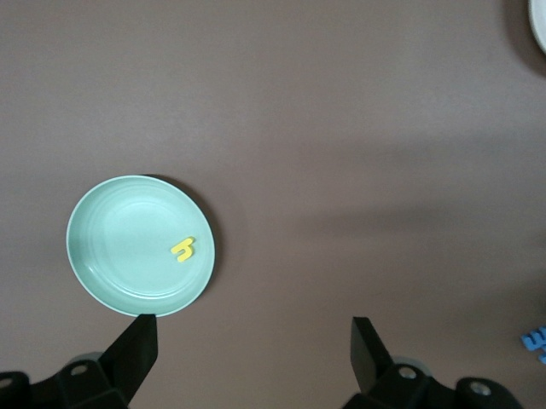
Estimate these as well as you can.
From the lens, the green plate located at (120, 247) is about 0.462 meters away.
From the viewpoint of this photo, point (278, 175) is 0.442 meters away.
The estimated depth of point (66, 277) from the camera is 0.478 meters.
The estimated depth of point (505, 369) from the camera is 0.499 meters.
